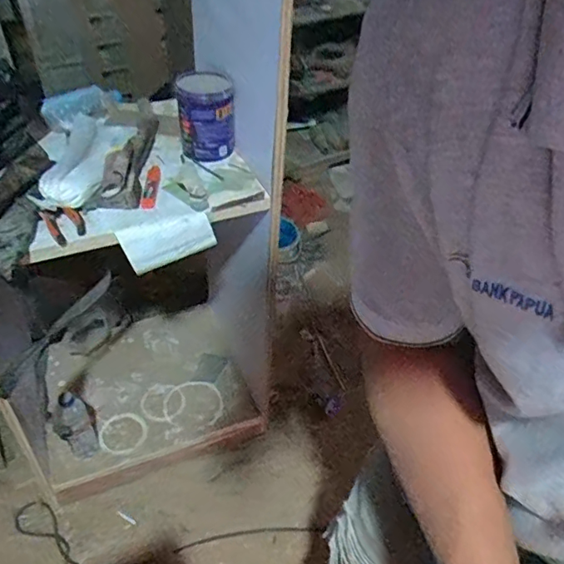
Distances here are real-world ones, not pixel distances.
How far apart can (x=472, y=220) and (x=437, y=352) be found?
6.79 inches

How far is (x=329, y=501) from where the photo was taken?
4.600 feet

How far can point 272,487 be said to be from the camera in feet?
4.699

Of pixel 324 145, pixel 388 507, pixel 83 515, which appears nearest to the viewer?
pixel 388 507

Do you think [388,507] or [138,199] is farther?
[138,199]

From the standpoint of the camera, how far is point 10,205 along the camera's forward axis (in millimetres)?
941

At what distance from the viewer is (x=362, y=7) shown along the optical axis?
233.8cm

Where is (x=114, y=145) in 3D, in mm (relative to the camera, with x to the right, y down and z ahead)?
(-311, -252, 1003)

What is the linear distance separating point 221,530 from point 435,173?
1.294 m

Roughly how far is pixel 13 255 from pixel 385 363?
639mm

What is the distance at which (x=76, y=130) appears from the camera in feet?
3.300

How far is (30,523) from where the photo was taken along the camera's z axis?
4.541 ft

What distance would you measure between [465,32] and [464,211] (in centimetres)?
8.7

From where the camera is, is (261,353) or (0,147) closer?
(0,147)

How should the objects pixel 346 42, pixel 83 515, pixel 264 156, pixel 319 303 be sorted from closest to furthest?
pixel 264 156
pixel 83 515
pixel 319 303
pixel 346 42

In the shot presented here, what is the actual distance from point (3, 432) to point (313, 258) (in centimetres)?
120.4

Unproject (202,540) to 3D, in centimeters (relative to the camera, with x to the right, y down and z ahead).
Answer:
(-19.8, 64.3, 134.5)

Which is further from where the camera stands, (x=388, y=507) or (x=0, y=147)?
(x=0, y=147)

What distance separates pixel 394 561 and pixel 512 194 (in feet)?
1.897

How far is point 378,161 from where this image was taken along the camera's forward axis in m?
0.329

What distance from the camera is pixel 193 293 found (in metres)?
1.792

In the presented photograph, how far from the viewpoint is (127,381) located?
1575 mm

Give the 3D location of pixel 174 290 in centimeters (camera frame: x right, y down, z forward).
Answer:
(-34.6, 2.8, 173.6)
